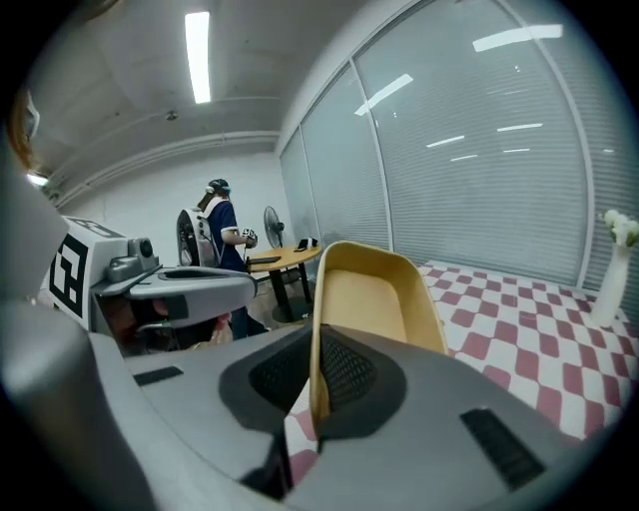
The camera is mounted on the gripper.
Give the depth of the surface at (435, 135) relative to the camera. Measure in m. 0.531 metres
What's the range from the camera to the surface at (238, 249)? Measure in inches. 104.6 inches
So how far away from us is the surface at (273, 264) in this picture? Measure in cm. 131.9 centimetres
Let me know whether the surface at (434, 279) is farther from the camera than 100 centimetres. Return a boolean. false
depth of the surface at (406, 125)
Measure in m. 0.635 metres
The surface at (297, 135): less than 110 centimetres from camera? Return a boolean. false
